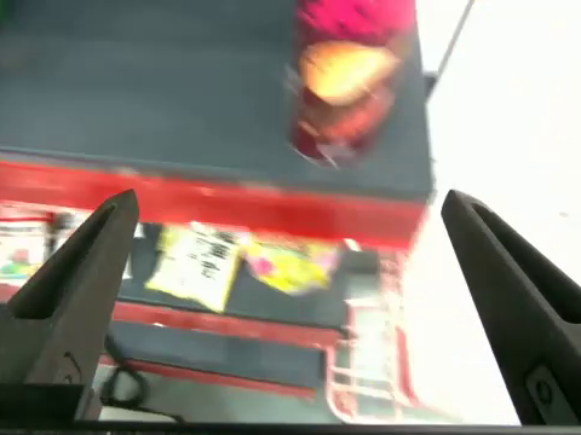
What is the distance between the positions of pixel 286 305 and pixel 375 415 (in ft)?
1.581

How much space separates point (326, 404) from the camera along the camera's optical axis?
3.525ft

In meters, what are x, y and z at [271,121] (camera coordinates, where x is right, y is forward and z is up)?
(-0.015, 0.303, 0.073)

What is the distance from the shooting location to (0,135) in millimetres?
289

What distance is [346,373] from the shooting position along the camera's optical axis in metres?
0.973

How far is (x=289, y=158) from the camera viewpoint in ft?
0.934

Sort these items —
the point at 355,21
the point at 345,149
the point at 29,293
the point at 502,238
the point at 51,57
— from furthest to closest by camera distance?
the point at 51,57, the point at 345,149, the point at 355,21, the point at 502,238, the point at 29,293

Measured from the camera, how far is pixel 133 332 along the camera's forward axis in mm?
997

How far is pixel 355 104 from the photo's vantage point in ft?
0.765

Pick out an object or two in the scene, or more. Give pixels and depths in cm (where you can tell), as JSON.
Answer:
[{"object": "maroon can", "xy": [349, 73], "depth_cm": 21.6}, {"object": "red wire cart", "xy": [368, 361]}]

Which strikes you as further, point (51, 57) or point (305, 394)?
point (305, 394)

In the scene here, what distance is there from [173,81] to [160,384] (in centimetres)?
97.3

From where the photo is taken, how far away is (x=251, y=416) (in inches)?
41.50

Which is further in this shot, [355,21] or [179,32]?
[179,32]

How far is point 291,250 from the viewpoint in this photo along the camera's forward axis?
577 mm

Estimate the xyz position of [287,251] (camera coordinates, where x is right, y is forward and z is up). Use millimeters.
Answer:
(-7, 580, -51)

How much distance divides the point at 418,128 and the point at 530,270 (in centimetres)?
22.2

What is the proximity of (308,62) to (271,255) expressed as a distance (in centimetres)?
40.6
